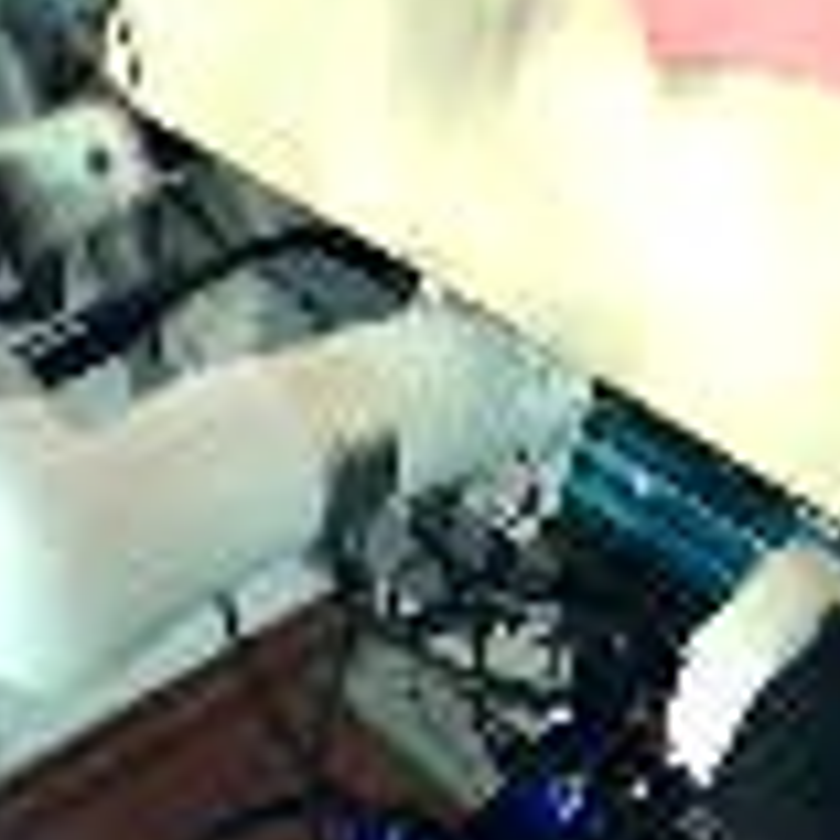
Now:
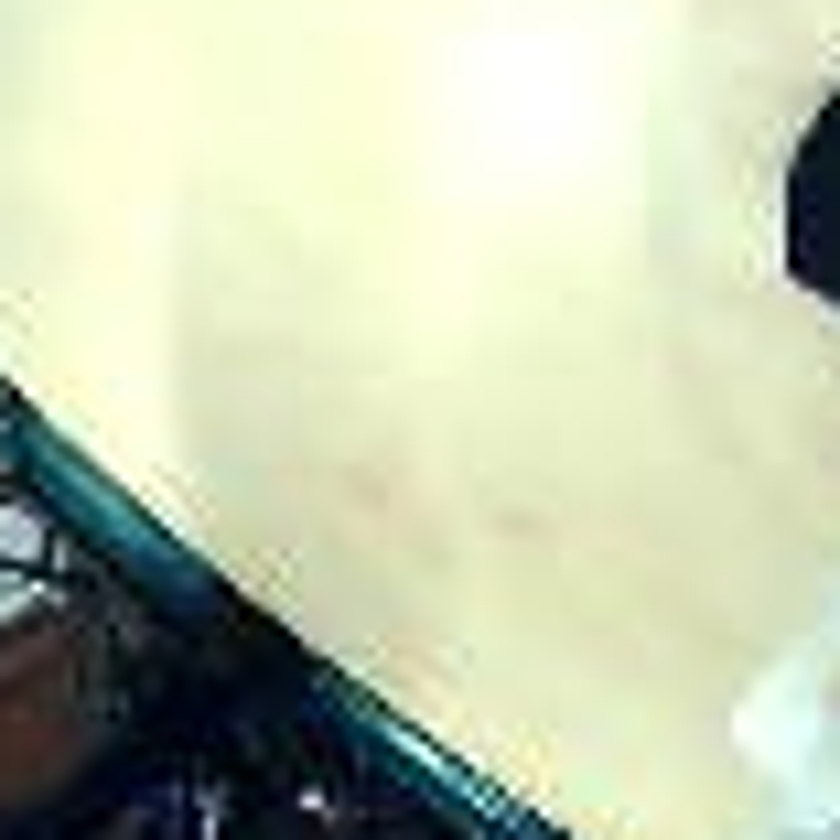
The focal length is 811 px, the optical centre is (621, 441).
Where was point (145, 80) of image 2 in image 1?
out of view
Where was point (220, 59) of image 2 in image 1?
out of view
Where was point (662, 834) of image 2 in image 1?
out of view
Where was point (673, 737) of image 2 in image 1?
out of view
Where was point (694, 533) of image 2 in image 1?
out of view
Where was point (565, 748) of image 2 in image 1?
out of view
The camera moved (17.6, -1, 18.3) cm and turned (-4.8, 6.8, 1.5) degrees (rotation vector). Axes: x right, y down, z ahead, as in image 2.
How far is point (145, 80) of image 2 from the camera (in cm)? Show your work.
In image 1: out of view, so can't triangulate
Estimated depth ≈ 11.9 cm
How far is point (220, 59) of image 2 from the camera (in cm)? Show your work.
In image 1: out of view, so can't triangulate
Estimated depth ≈ 11.0 cm
